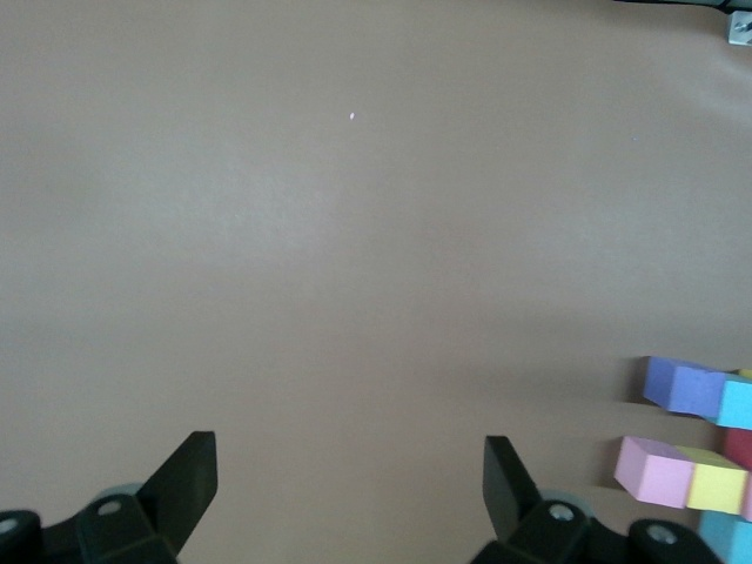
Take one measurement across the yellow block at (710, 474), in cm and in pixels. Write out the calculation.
Real size ≈ 7.4 cm
Edges: (706, 509), (713, 453)
Size in pixels = √((713 - 706)² + (509 - 453)²) = 56 px
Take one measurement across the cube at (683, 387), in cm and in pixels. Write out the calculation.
Real size ≈ 6.3 cm
Edges: (679, 411), (688, 363)
Size in pixels = √((688 - 679)² + (411 - 363)²) = 49 px
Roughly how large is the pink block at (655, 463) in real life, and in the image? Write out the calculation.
Real size ≈ 8.2 cm
Edges: (647, 502), (661, 442)
Size in pixels = √((661 - 647)² + (502 - 442)²) = 62 px
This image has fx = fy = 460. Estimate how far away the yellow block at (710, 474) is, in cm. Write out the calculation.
Distance = focal length × real size / size in pixels = 460 × 7.4 / 56 = 60.8 cm
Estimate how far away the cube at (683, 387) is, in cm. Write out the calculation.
Distance = focal length × real size / size in pixels = 460 × 6.3 / 49 = 59.1 cm
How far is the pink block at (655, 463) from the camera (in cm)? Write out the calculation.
Distance = focal length × real size / size in pixels = 460 × 8.2 / 62 = 60.8 cm
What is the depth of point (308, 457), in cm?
64.7
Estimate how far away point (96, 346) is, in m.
0.64
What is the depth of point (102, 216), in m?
0.63
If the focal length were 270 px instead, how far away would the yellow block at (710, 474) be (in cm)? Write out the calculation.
Distance = focal length × real size / size in pixels = 270 × 7.4 / 56 = 35.7 cm
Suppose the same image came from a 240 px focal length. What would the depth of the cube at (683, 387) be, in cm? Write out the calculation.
Distance = focal length × real size / size in pixels = 240 × 6.3 / 49 = 30.9 cm
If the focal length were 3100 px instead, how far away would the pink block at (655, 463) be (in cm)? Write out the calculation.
Distance = focal length × real size / size in pixels = 3100 × 8.2 / 62 = 410.0 cm
